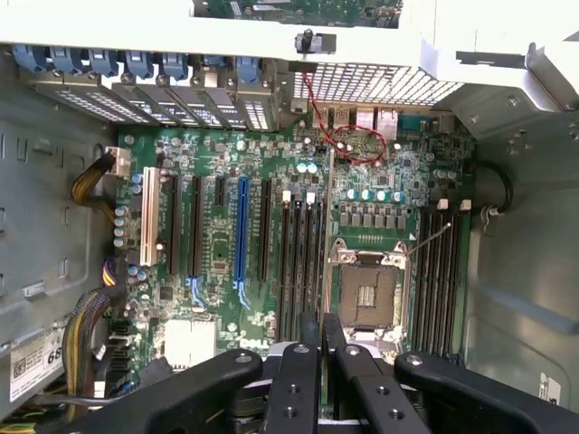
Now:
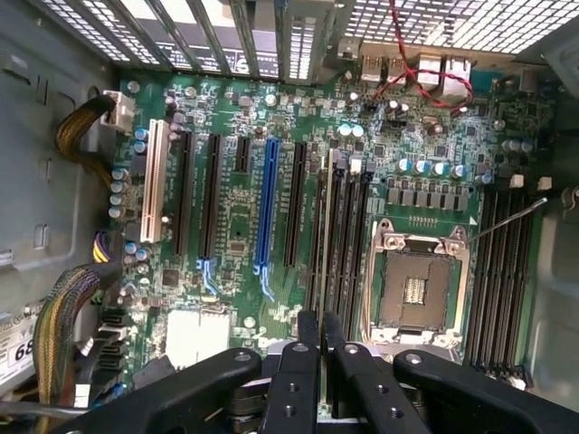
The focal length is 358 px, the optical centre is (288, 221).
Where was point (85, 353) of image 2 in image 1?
[99, 358]
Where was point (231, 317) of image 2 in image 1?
[216, 323]
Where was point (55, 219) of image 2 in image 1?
[72, 253]
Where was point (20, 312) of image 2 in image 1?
[50, 326]
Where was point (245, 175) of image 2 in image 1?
[223, 208]
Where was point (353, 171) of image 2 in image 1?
[309, 201]
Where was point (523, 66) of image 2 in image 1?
[440, 112]
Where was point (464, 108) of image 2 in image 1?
[398, 146]
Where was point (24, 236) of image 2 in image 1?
[51, 269]
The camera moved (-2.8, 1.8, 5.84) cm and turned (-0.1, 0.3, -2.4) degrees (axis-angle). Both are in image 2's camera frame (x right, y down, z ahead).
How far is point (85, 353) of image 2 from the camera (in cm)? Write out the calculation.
Match in image 1: (99, 358)
Lens distortion: small
With the camera's turn undone = (99, 358) rotated by (0.1, -0.3, 2.4) degrees = (91, 350)
Parallax in x = 91 - 85 = 6 px, too small to triangulate
Depth: about 25.8 cm
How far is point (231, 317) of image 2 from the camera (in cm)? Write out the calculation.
Match in image 1: (216, 323)
Lens distortion: small
With the camera's turn undone = (216, 323) rotated by (0.1, -0.3, 2.4) degrees = (210, 319)
Parallax in x = 210 - 231 = -21 px
Pixels from centre = 210 - 288 = -78 px
Depth = (focal length * move right - pixels from centre * move ahead) / parallax = (358 * (-2.8) - (-78) * 5.84) / (-21) = (-1002.4 - (-455.52)) / (-21) = -546.88 / (-21) = 26.0 cm
